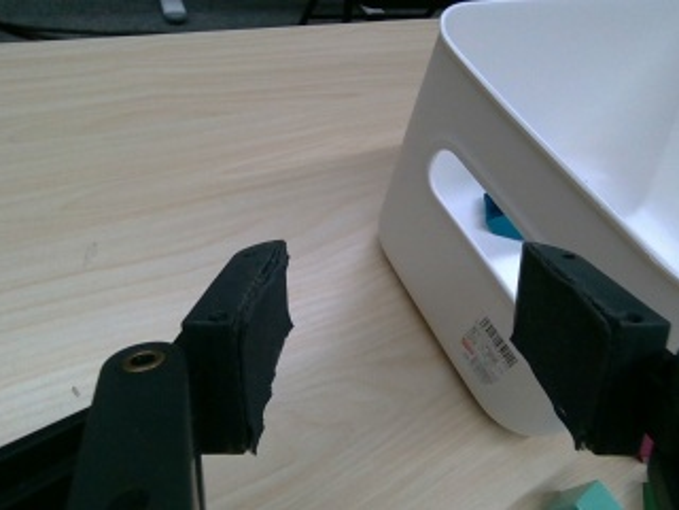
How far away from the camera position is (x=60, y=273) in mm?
257

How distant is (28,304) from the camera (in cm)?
24.4

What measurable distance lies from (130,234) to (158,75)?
0.16 metres

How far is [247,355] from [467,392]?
208 mm

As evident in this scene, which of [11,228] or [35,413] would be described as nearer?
[35,413]

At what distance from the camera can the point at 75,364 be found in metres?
0.23

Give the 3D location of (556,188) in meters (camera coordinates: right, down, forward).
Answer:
(0.075, -0.023, 0.154)

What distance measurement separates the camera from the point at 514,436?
244 millimetres

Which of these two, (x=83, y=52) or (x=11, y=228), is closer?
(x=11, y=228)

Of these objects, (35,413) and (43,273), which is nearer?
(35,413)

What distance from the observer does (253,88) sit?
38.4cm

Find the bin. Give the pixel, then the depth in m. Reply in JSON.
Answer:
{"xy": [576, 213], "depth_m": 0.150}

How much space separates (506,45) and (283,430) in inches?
9.04

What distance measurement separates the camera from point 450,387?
0.837 ft

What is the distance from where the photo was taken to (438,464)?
229 mm

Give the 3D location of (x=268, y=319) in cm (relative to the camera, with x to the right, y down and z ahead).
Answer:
(-1.3, 1.2, 8.8)

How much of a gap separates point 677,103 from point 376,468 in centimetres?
33.4

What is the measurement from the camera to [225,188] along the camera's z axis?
31.4 centimetres
